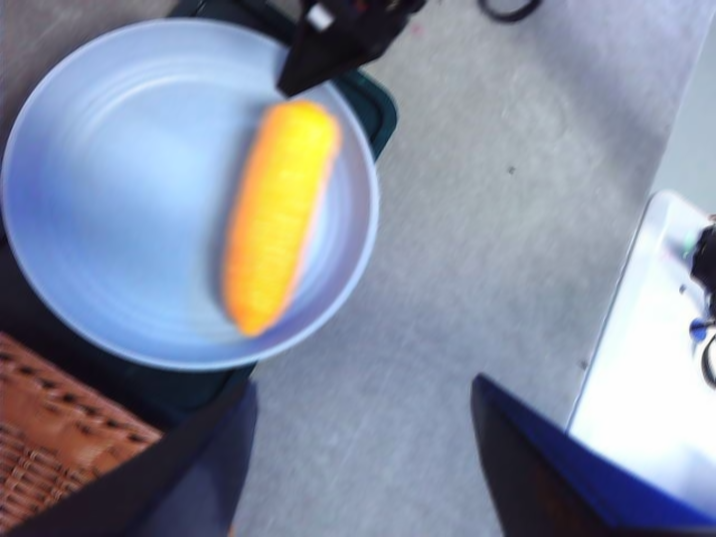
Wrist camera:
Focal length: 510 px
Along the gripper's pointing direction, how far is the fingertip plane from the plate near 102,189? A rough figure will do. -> 20 cm.
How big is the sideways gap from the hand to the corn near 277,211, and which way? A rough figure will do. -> Left 5 cm.
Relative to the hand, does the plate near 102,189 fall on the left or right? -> Left.
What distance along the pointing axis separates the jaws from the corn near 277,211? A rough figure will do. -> 18 cm.
